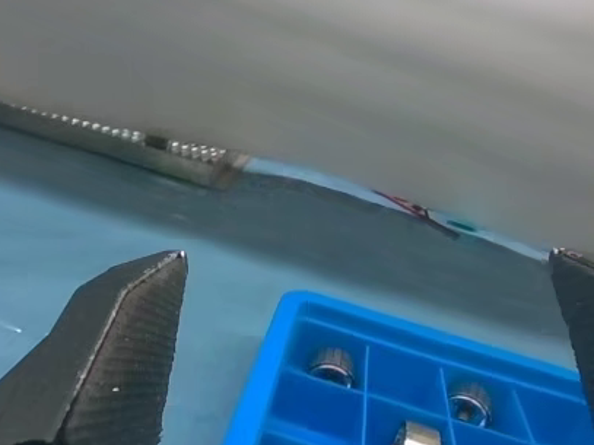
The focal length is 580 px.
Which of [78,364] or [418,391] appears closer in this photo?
[78,364]

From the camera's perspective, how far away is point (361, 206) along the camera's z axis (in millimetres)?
814

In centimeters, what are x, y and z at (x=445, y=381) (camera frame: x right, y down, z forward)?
(9.9, 10.5, 37.7)

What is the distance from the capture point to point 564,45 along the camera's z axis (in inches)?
26.35

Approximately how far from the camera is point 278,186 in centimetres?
80.5

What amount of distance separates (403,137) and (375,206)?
113mm

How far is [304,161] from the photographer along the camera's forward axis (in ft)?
2.618

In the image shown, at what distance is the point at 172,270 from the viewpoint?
3.80 inches

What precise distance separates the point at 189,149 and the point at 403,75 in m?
0.297

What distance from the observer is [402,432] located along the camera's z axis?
31.3cm

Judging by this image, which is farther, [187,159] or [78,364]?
[187,159]

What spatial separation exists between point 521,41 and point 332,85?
0.774 feet

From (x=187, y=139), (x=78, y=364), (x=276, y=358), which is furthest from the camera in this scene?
(x=187, y=139)

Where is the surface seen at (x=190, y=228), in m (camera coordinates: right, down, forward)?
(-0.109, 0.006, 0.594)

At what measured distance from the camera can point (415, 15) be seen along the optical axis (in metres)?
0.682

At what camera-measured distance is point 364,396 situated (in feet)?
1.079

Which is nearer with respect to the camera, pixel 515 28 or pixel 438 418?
pixel 438 418

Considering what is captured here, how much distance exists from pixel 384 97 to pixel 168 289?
683 mm

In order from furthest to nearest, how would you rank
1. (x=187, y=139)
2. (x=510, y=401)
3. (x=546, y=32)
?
(x=187, y=139) > (x=546, y=32) > (x=510, y=401)

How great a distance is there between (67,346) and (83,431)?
1.1 cm

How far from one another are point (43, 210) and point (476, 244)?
21.43 inches

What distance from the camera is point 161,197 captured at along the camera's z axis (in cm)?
65.3

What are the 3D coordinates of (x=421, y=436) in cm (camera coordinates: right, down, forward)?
(6.7, 11.5, 30.6)
